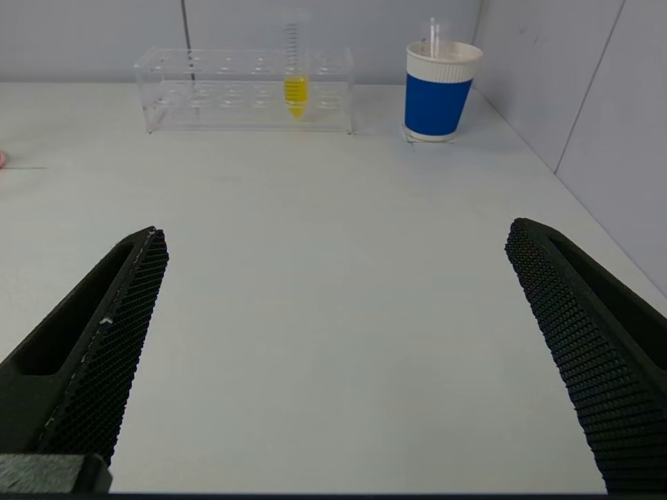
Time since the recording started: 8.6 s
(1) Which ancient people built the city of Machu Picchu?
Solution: The Inca built Machu Picchu.
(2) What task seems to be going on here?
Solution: A gripper seems to be set up to move tubes between a cup and a rack.
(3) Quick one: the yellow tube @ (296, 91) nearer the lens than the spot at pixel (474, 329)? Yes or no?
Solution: no
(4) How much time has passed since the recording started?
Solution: 8.6 seconds
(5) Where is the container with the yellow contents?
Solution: It is standing in the clear rack.
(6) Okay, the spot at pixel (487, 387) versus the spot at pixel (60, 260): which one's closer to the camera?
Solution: spot at pixel (487, 387)
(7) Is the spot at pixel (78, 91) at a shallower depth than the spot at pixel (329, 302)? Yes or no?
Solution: no
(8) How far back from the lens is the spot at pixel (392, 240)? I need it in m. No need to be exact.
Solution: 0.36
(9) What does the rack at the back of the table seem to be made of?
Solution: Clear plastic
